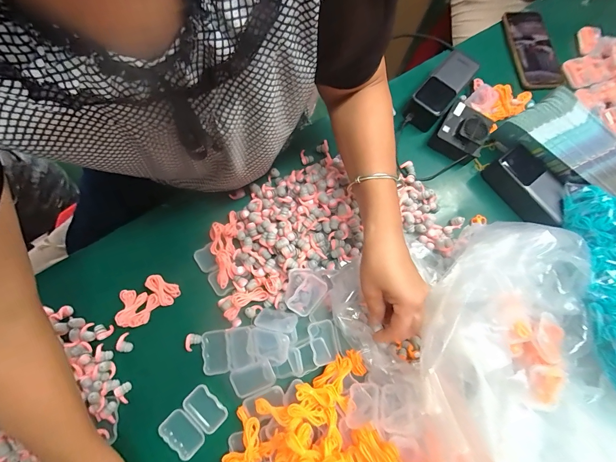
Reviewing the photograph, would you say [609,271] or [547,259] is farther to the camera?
[609,271]

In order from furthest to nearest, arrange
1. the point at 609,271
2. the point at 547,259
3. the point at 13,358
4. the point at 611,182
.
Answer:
the point at 611,182, the point at 609,271, the point at 547,259, the point at 13,358

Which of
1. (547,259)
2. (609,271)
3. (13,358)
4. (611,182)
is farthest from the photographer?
(611,182)

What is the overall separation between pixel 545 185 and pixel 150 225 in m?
0.59

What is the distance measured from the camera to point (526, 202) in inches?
17.80

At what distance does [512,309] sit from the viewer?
1.131ft

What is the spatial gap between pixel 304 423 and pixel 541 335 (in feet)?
0.94

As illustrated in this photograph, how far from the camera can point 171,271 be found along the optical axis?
0.45 m

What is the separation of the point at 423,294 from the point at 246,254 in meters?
0.24

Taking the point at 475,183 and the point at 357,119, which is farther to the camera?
the point at 475,183

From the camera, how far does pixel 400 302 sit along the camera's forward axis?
0.986 ft

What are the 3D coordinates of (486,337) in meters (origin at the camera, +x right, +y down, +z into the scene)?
(0.179, 0.107, 0.304)

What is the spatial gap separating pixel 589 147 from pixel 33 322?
0.70 m

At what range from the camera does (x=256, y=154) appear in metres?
0.34

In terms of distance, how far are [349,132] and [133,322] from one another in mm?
374

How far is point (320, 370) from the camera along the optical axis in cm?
40.9

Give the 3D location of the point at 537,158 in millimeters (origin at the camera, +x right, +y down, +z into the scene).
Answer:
(341, -108, 451)

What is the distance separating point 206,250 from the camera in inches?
17.47

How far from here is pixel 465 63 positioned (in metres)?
0.49

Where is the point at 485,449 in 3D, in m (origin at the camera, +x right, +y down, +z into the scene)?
(0.142, 0.175, 0.243)

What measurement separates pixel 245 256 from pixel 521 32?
0.65m

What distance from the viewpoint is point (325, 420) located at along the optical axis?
1.204 feet
